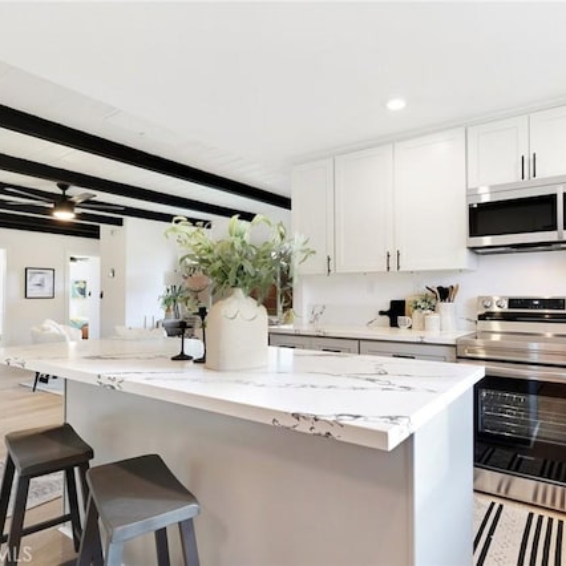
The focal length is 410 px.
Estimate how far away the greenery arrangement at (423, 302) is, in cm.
319.7
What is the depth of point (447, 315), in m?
3.088
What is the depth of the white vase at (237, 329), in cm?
143.7
